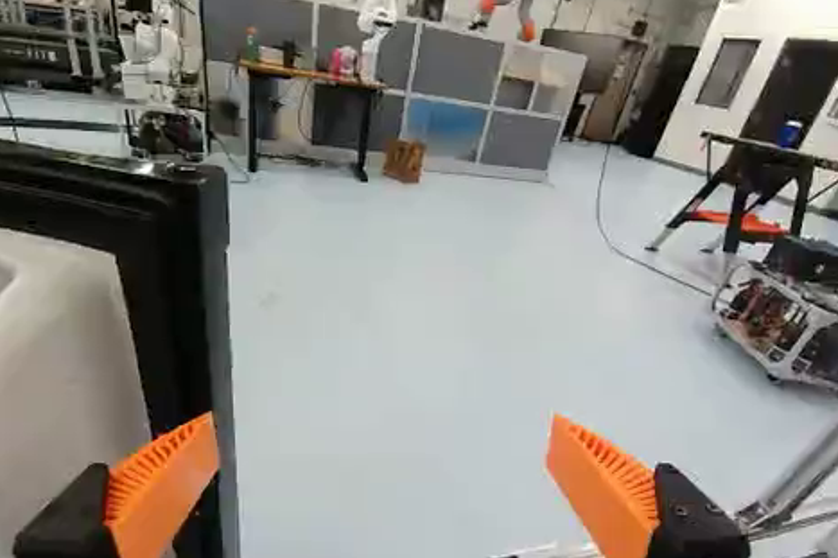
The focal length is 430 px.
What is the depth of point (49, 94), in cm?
474.7
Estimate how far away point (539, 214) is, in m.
3.499
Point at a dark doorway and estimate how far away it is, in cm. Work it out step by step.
Pixel: (808, 67)
Edge pixels: (770, 75), (824, 103)
Size in pixels = sqrt((824 - 770)^2 + (103 - 75)^2) = 61 px
True size: about 78.4 cm
Depth = focal length * true size / size in pixels = 430 * 78.4 / 61 = 552.7 cm
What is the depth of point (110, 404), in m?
0.186
